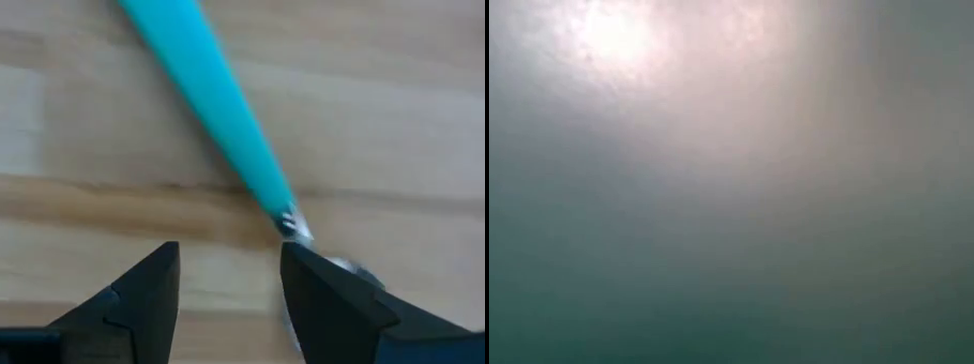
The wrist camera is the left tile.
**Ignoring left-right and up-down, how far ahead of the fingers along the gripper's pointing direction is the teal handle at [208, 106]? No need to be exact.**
About 1 cm, forward only.

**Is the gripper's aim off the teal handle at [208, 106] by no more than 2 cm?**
No

